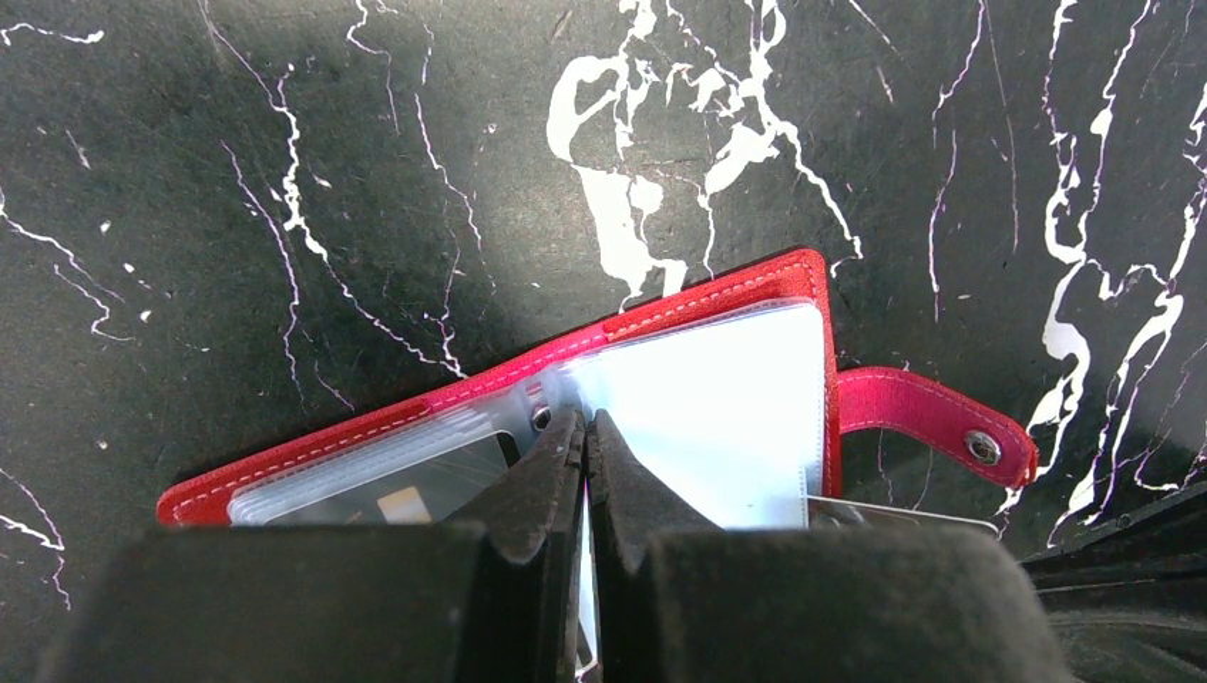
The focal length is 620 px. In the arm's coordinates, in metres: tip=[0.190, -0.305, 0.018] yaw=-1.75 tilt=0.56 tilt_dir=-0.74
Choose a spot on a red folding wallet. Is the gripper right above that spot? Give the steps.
Red folding wallet: at (877, 397)
Going straight down, the gripper lands at: (578, 413)
Offset right in the image ≈ 0.084 m
Offset up in the image ≈ -0.005 m (measured parallel to the ground, though from here the point appears above the landing spot)
Image right, in the arm's axes = (cos(yaw), sin(yaw)) = (cos(-1.75), sin(-1.75)) = (-0.178, -0.984)
Image up, in the arm's axes = (-sin(yaw), cos(yaw)) = (0.984, -0.178)
Move = offset right · image right + offset up · image up = 0.084 · (-0.178, -0.984) + (-0.005) · (0.984, -0.178) = (-0.020, -0.082) m
Target = tip + move = (0.190, -0.305) + (-0.020, -0.082) = (0.170, -0.387) m
Length of the move = √((-0.020)² + (-0.082)²) = 0.084 m
Lined up (within 0.02 m)? 0.084 ≥ 0.02, so no
